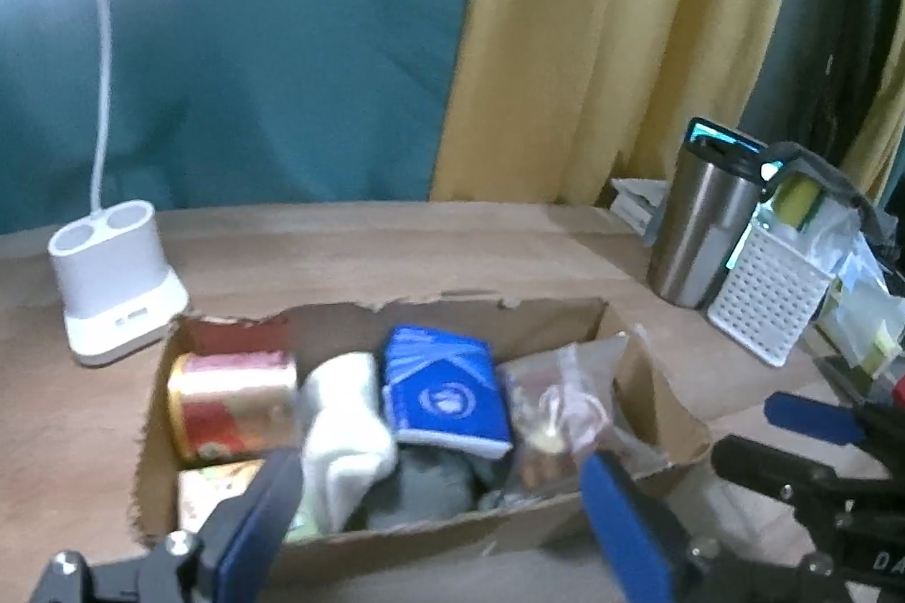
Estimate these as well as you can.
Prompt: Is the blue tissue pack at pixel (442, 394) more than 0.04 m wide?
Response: Yes

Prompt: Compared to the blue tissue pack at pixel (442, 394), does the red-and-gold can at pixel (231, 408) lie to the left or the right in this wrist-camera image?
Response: Left

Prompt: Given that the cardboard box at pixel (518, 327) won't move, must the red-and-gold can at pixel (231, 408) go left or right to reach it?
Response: Right

